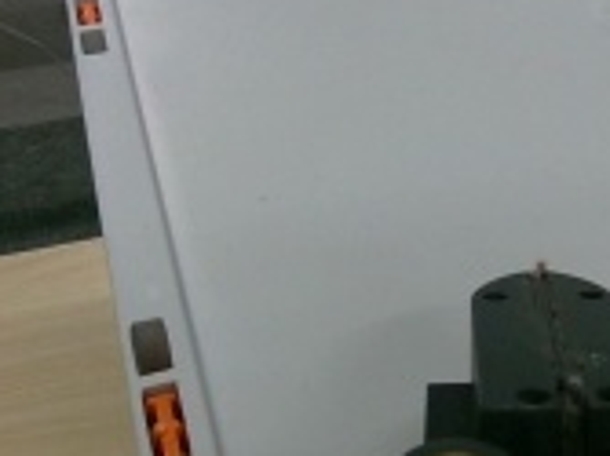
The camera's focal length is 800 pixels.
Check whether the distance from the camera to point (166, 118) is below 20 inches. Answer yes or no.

Yes

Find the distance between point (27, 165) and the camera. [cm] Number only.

144.5

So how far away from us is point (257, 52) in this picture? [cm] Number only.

17.9

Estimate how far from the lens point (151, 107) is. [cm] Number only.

16.7

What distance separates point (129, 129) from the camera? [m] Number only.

0.159

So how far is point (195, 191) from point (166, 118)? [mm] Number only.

23

